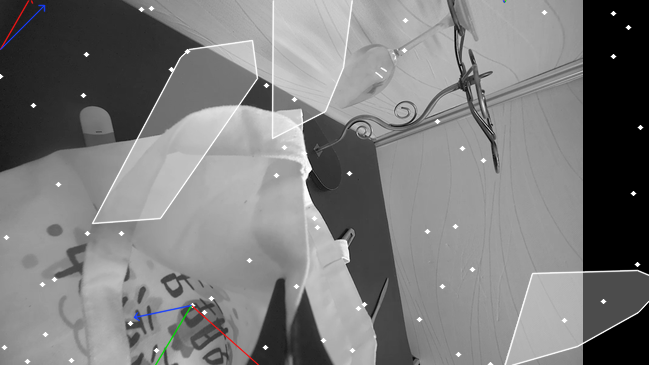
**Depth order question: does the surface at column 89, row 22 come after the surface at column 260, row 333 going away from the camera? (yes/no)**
Yes.

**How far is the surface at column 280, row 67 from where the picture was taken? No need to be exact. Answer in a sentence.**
The surface at column 280, row 67 lies at roughly 18 inches from the camera.

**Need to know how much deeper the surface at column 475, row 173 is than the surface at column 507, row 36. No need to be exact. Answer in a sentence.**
Relative to the surface at column 507, row 36, the surface at column 475, row 173 is further back by 8 inches.

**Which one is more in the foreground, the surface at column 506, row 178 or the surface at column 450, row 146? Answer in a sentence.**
Out of the surface at column 506, row 178 and the surface at column 450, row 146, closest to the camera is the surface at column 506, row 178.

